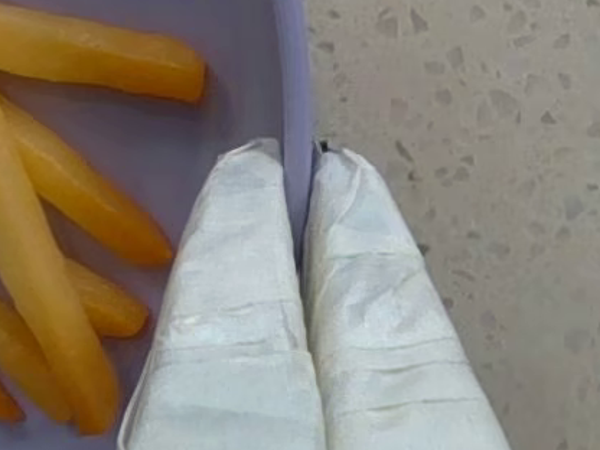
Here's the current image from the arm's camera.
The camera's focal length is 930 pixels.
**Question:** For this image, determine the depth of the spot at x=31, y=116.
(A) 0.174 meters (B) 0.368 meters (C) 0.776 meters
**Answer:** (A)

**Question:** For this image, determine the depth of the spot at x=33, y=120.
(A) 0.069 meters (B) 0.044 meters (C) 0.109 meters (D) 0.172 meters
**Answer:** (D)

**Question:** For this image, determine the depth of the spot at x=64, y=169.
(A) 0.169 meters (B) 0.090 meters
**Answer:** (A)

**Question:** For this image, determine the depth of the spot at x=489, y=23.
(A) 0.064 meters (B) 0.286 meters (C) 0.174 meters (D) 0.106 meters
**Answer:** (C)

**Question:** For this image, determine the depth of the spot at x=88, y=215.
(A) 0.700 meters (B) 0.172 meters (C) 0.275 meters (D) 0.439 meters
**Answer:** (B)

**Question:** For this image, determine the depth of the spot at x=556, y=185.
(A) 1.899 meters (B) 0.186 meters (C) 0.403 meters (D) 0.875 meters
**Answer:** (B)

